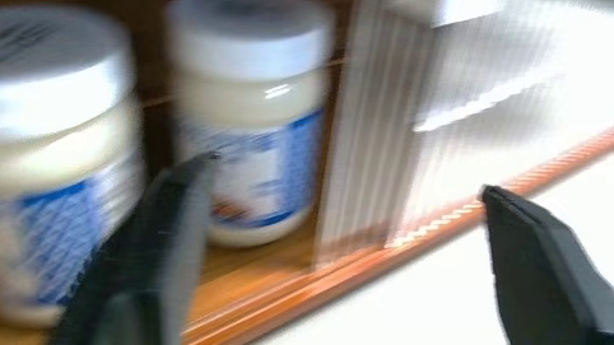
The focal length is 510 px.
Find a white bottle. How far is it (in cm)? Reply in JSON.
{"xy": [249, 45], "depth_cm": 16.6}
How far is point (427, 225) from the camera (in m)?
0.24
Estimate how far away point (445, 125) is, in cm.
19.7
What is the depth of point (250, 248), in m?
0.23
